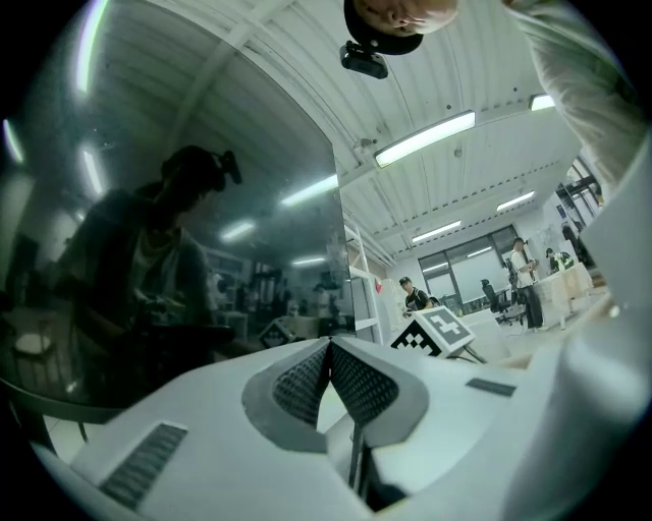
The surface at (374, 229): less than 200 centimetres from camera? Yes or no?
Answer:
No
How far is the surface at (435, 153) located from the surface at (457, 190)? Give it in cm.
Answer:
roughly 125 centimetres
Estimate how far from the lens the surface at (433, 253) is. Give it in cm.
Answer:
Approximately 435 centimetres.
